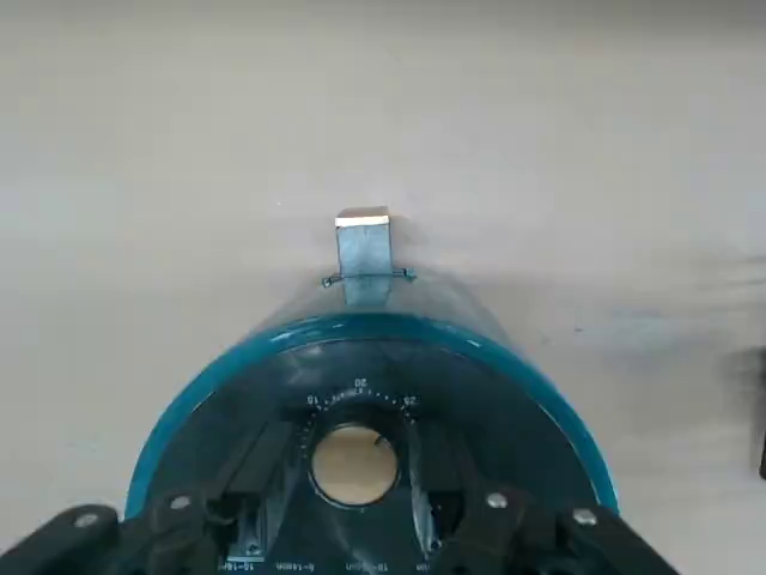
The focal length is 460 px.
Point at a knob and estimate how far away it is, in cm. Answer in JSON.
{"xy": [356, 464], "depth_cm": 16.4}
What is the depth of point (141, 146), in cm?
43.3
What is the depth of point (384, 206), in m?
0.432
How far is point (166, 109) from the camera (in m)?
0.429
